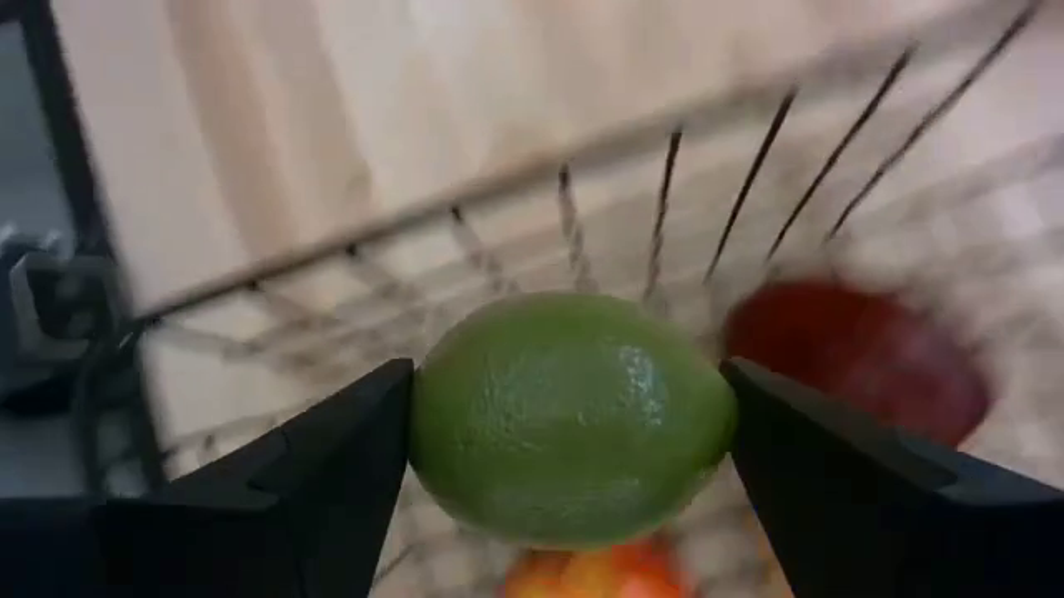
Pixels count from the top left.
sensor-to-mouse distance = No mouse in view
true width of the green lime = 0.056m
